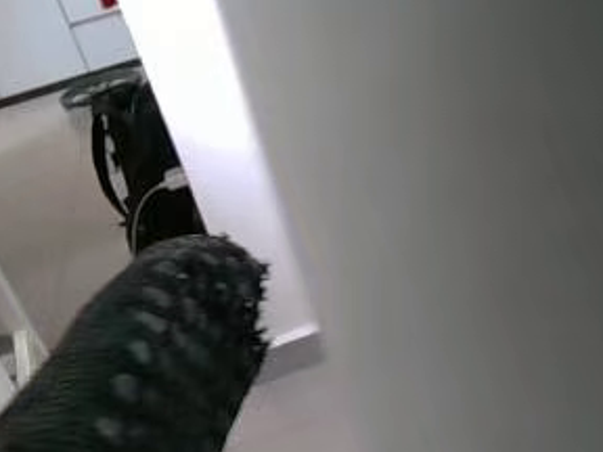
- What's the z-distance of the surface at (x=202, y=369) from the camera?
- approximately 7.9 cm
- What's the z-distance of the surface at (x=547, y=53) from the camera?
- approximately 3.9 cm
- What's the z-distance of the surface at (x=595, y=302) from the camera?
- approximately 5.3 cm
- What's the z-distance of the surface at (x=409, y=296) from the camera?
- approximately 5.7 cm
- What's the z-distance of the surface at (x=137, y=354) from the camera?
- approximately 7.4 cm
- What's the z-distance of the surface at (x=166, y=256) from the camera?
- approximately 8.9 cm
